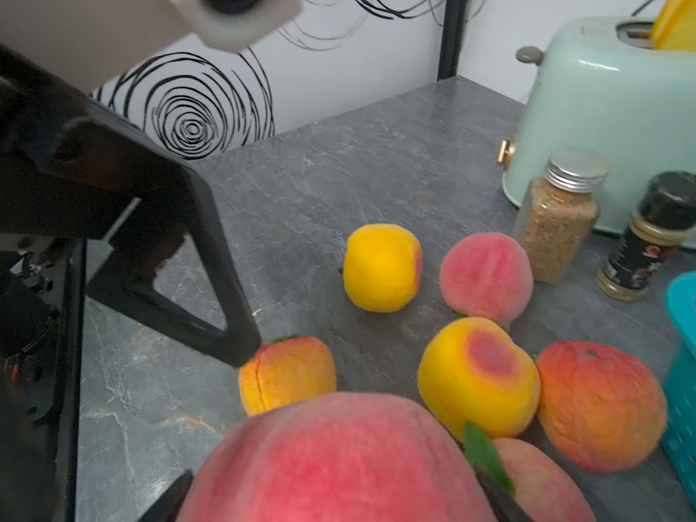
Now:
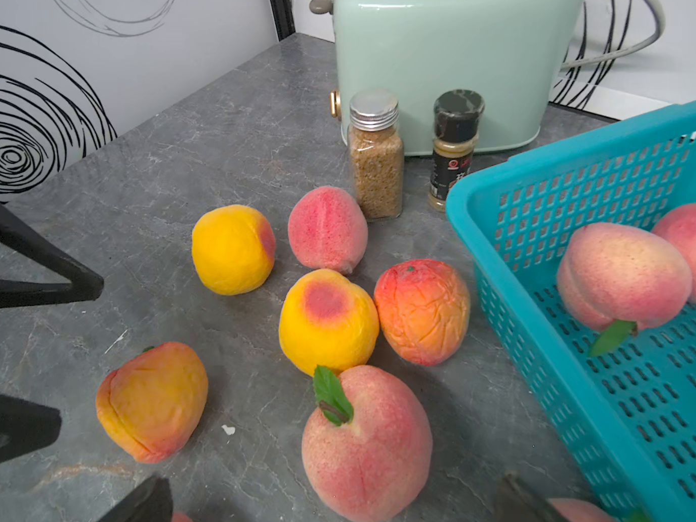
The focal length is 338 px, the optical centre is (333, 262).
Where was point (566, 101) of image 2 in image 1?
out of view
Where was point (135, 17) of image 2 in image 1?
[324, 35]
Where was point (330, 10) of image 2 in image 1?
[538, 61]
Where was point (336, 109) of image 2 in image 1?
[505, 157]
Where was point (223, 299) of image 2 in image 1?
[355, 311]
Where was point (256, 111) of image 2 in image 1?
[409, 140]
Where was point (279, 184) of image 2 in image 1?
[425, 215]
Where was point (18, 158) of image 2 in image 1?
[197, 132]
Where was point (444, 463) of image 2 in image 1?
out of view
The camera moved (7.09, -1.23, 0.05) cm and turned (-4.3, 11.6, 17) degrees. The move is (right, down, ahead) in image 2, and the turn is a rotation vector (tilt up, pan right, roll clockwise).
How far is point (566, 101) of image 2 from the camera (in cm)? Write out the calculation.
Match in image 1: out of view, so can't triangulate
Estimated depth ≈ 46.9 cm
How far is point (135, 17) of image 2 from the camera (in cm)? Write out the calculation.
Match in image 1: (324, 35)
Lens distortion: small, but non-square pixels can throw off triangulation
Estimated depth ≈ 54.3 cm
